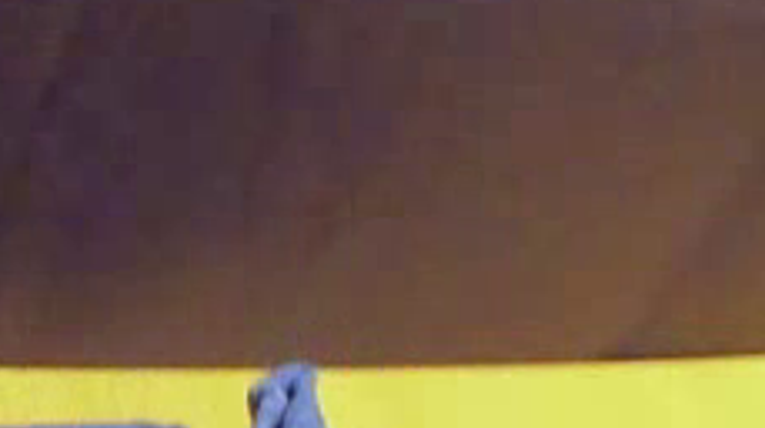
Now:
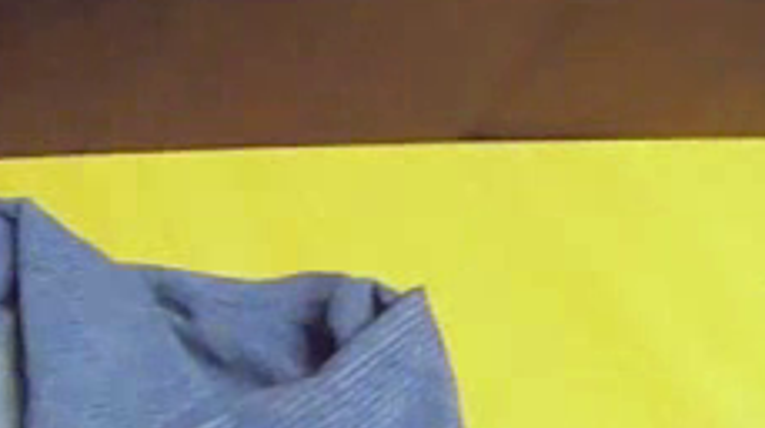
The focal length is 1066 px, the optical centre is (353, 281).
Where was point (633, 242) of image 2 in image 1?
out of view
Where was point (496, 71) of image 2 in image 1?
[643, 291]
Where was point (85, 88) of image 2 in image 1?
[239, 302]
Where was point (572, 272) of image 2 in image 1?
out of view
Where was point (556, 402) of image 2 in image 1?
out of view
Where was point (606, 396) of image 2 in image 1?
out of view
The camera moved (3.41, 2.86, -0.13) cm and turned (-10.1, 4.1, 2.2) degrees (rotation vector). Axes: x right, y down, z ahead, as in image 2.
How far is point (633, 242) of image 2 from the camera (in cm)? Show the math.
Same point in image 1: out of view, so can't triangulate
Depth ≈ 50.8 cm
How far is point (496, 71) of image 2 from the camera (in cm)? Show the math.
Same point in image 1: (643, 291)
Lens distortion: too large to triangulate
Depth ≈ 52.4 cm
